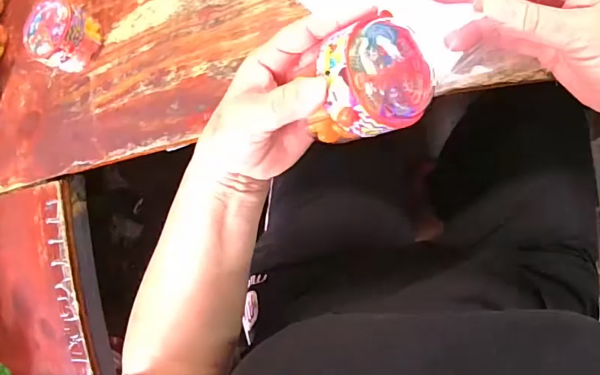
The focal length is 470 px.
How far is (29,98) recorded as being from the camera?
1.585 ft

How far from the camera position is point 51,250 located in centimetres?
46.0

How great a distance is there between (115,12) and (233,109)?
11.30 inches

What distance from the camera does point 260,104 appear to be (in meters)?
0.27

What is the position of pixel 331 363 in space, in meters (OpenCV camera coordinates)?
(0.017, 0.108, 0.271)

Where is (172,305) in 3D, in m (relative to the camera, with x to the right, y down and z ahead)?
(-0.097, 0.086, 0.330)

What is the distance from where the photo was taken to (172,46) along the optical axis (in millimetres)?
441

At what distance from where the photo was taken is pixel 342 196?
0.57 m

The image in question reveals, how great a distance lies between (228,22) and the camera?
43.1 centimetres

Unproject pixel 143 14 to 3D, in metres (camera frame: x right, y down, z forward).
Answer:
(-0.175, -0.184, 0.457)

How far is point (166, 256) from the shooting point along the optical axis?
341mm

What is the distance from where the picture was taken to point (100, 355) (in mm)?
474

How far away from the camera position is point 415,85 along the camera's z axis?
0.27 metres
